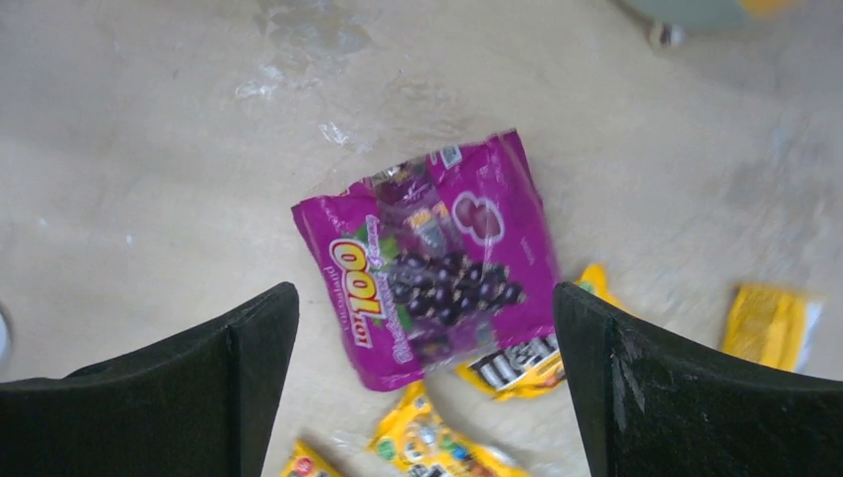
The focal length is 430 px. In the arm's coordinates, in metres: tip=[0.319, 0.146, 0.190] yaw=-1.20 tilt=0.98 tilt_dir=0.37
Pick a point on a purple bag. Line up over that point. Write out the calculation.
Purple bag: at (428, 240)
Where the gripper would land: (427, 285)
Gap right in the image ≈ 0.001 m
Gap up in the image ≈ 0.027 m
Image right, in the arm's axes = (cos(yaw), sin(yaw)) = (cos(-1.20), sin(-1.20)) = (0.362, -0.932)
Image up, in the arm's axes = (-sin(yaw), cos(yaw)) = (0.932, 0.362)
Move = gap right × image right + gap up × image up = 0.001 × (0.362, -0.932) + 0.027 × (0.932, 0.362) = (0.026, 0.009) m
Goal = tip + move = (0.319, 0.146) + (0.026, 0.009) = (0.345, 0.155) m
Distance to move = √(0.026² + 0.009²) = 0.028 m
Lined up before the move (within 0.02 m)? 0.028 ≥ 0.02, so no
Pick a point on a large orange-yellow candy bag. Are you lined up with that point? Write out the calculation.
Large orange-yellow candy bag: at (519, 372)
Where the gripper would land: (427, 285)
Gap right in the image ≈ 0.064 m
Gap up in the image ≈ -0.062 m
Image right, in the arm's axes = (cos(yaw), sin(yaw)) = (cos(-1.20), sin(-1.20)) = (0.362, -0.932)
Image up, in the arm's axes = (-sin(yaw), cos(yaw)) = (0.932, 0.362)
Move = gap right × image right + gap up × image up = 0.064 × (0.362, -0.932) + (-0.062) × (0.932, 0.362) = (-0.035, -0.082) m
Goal = tip + move = (0.319, 0.146) + (-0.035, -0.082) = (0.284, 0.064) m
Distance to move = √((-0.035)² + (-0.082)²) = 0.089 m
Lined up (within 0.02 m)? 0.089 ≥ 0.02, so no
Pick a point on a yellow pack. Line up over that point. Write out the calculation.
Yellow pack: at (773, 315)
Where the gripper would land: (427, 285)
Gap right in the image ≈ 0.248 m
Gap up in the image ≈ -0.024 m
Image right, in the arm's axes = (cos(yaw), sin(yaw)) = (cos(-1.20), sin(-1.20)) = (0.362, -0.932)
Image up, in the arm's axes = (-sin(yaw), cos(yaw)) = (0.932, 0.362)
Move = gap right × image right + gap up × image up = 0.248 × (0.362, -0.932) + (-0.024) × (0.932, 0.362) = (0.067, -0.240) m
Goal = tip + move = (0.319, 0.146) + (0.067, -0.240) = (0.386, -0.094) m
Distance to move = √(0.067² + (-0.240)²) = 0.249 m
Lined up before the move (within 0.02 m)? 0.249 ≥ 0.02, so no
